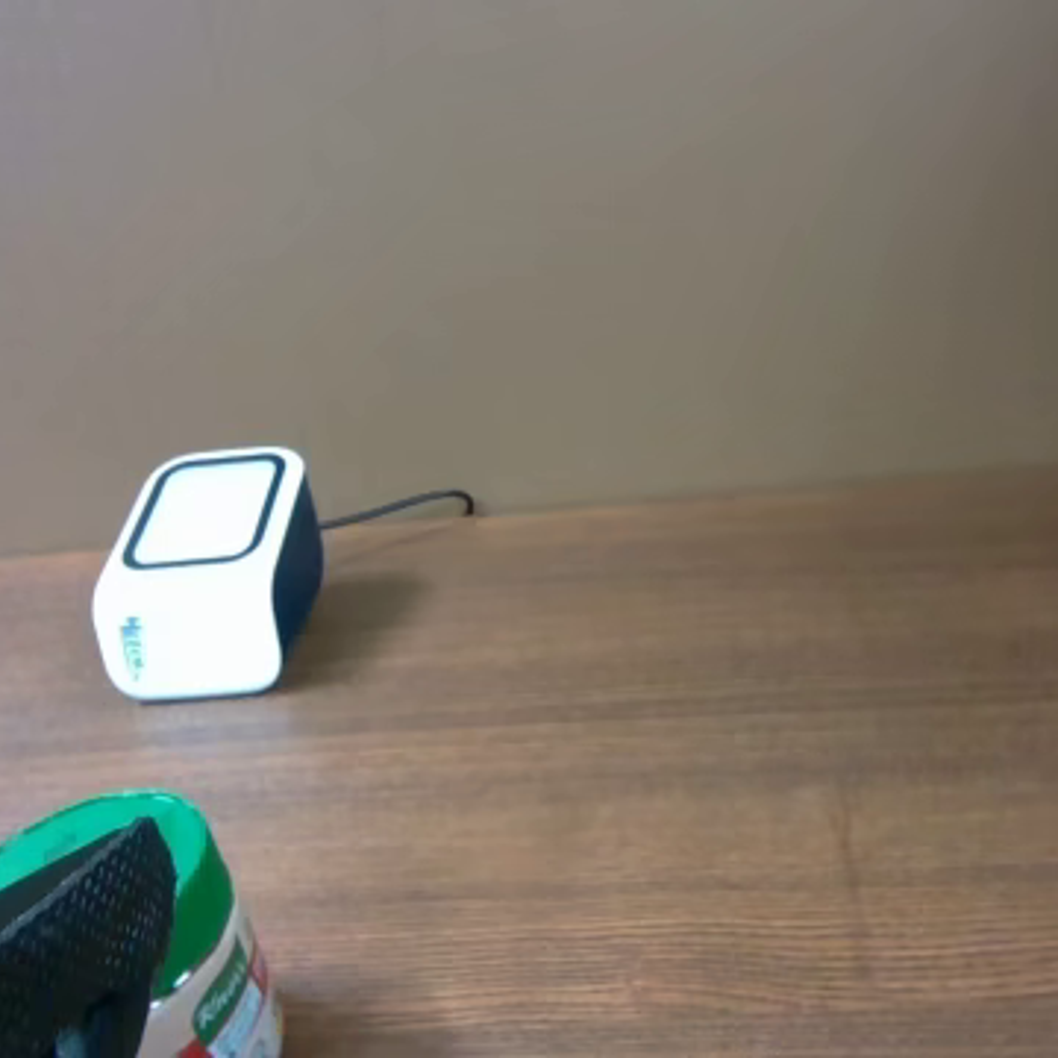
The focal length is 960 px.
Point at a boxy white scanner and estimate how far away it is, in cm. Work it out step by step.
Pixel: (207, 589)
Edge pixels: (102, 581), (321, 566)
Apparent span = √((321 - 102)² + (581 - 566)²) = 220 px
Real span ≈ 10.7 cm
Distance = focal length · real span / apparent span = 960 · 10.7 / 220 = 46.7 cm
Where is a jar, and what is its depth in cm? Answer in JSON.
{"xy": [213, 980], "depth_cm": 24.8}
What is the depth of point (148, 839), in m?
0.091
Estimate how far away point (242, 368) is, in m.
0.602
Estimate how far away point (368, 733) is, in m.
0.438
